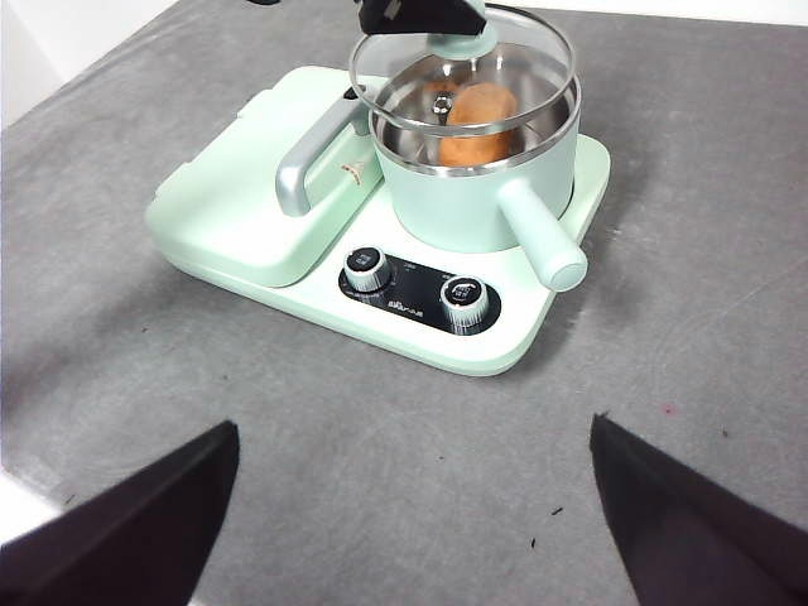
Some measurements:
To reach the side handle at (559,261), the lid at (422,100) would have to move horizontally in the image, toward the right.
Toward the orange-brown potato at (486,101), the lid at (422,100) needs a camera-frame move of 46 mm right, 3 mm down and 6 mm back.
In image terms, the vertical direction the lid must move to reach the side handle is down.
